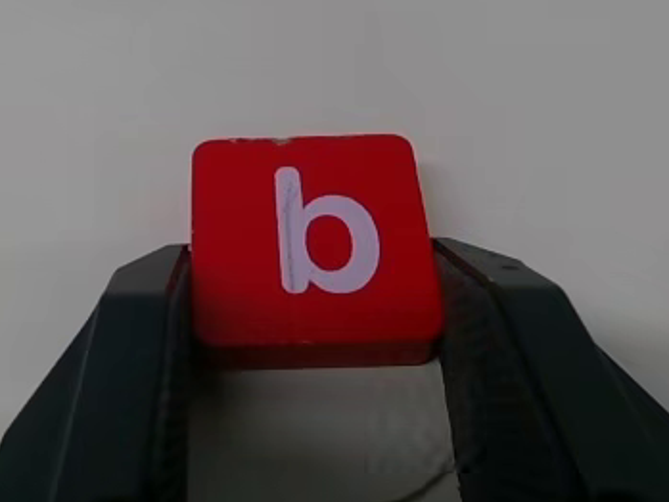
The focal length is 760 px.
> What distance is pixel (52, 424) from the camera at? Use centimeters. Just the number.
6.4
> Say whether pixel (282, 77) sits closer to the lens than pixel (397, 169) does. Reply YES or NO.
NO.
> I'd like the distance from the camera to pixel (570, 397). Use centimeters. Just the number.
6.9
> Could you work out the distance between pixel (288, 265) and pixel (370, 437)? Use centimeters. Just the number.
2.8
